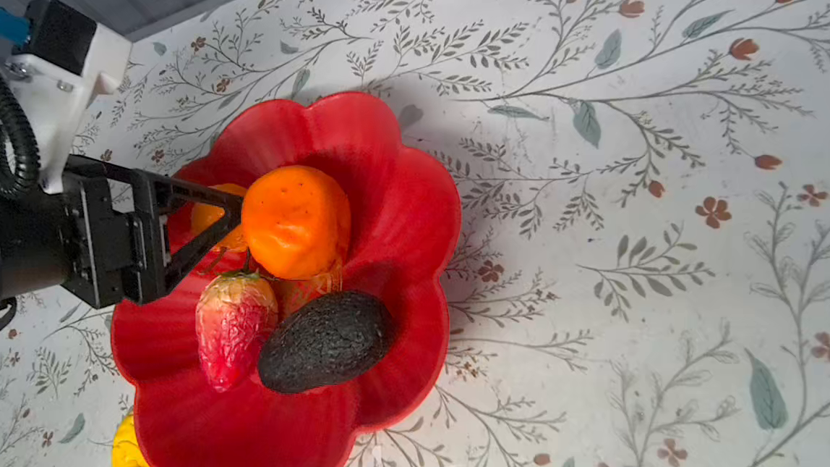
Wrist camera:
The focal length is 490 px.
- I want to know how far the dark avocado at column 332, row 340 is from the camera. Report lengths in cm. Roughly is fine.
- About 28 centimeters from the camera.
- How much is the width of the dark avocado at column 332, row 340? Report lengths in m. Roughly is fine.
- It's about 0.05 meters across.
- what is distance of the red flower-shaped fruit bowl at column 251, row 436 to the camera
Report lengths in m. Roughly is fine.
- 0.30 meters from the camera.
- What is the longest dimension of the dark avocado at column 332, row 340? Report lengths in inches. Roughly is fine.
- 3 inches or so.
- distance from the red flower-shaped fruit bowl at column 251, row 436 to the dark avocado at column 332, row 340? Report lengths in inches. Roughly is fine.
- Around 3 inches.
